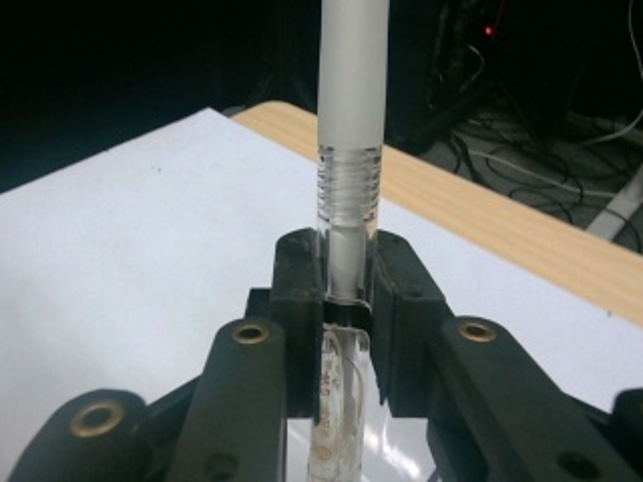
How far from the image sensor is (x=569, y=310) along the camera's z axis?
0.274 m

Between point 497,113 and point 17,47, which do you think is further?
point 497,113

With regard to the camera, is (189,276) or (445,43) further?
(445,43)

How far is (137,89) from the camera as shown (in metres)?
1.207

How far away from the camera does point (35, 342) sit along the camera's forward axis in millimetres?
246

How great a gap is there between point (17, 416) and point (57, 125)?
3.286 ft

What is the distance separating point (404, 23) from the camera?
1261mm

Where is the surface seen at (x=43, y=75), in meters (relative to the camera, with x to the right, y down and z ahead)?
(-0.624, -0.372, 0.943)

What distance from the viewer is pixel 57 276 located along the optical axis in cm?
28.4

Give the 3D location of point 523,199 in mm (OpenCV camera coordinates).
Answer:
(639, -131, 1414)

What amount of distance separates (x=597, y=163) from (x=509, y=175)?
0.342 meters

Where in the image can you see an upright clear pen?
(348, 129)

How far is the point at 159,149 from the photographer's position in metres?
0.405

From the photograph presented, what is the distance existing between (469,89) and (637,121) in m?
0.567

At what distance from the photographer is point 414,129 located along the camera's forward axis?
149.6 centimetres

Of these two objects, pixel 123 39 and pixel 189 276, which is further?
pixel 123 39

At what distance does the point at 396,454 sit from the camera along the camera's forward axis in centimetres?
20.5

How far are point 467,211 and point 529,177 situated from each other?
4.225ft
